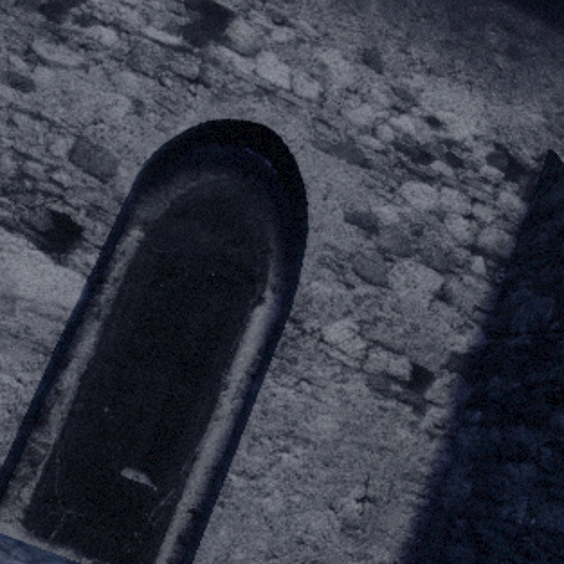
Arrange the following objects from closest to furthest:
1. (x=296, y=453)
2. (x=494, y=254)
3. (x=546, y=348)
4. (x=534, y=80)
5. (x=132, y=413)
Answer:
1. (x=546, y=348)
2. (x=296, y=453)
3. (x=132, y=413)
4. (x=494, y=254)
5. (x=534, y=80)

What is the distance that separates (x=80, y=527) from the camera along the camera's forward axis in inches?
124

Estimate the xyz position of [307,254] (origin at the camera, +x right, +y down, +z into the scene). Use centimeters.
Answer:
(14, -14, 330)

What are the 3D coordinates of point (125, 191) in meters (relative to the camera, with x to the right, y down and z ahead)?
(-0.85, -0.47, 3.15)

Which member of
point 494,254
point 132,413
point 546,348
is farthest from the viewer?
point 494,254

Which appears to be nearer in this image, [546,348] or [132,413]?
[546,348]

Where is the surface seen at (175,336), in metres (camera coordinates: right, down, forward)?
(-0.65, 0.34, 3.45)

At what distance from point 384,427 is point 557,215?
153 cm

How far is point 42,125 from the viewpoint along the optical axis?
3118mm

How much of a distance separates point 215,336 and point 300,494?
106cm

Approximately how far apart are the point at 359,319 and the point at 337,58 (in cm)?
155

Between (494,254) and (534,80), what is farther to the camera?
(534,80)

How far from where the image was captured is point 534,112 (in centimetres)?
377

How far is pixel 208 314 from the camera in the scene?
3510 mm

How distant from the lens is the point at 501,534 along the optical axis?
257 cm

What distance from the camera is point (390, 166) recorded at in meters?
3.50

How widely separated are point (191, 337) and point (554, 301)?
2.00 m

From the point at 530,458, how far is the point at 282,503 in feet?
4.20

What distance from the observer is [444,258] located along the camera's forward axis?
3.48 m

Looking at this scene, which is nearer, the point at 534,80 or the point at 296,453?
the point at 296,453

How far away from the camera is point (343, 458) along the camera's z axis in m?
3.15

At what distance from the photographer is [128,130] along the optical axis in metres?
3.21

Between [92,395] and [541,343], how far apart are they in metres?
2.47
